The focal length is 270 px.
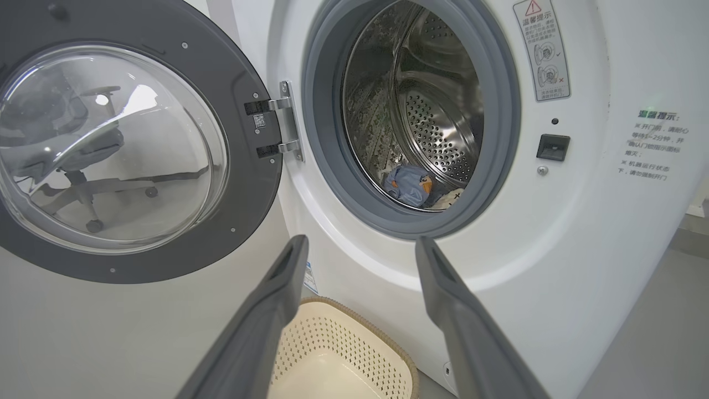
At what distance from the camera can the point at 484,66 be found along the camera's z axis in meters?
0.241

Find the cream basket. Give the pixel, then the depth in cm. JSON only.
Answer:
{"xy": [343, 359], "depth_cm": 52.9}

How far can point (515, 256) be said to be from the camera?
11.18 inches

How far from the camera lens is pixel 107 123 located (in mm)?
345

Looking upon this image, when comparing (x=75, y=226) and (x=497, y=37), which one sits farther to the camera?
(x=75, y=226)

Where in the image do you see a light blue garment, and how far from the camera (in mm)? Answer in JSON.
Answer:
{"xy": [409, 184], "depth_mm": 526}

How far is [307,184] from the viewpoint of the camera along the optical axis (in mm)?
530

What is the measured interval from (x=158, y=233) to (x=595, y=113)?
0.571 m

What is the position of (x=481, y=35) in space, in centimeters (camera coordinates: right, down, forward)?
(11.2, -14.2, 23.5)

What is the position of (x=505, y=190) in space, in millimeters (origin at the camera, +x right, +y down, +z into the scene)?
(154, -6, 273)

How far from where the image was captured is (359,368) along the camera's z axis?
507 millimetres

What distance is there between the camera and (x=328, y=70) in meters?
0.408

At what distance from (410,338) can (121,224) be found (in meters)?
0.496

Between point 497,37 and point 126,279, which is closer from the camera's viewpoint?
point 497,37

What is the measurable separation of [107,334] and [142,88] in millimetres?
567

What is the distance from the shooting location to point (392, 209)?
451mm

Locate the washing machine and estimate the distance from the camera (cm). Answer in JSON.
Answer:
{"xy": [581, 232], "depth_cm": 22.2}

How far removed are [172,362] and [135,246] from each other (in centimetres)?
32.9

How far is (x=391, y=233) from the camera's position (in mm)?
419
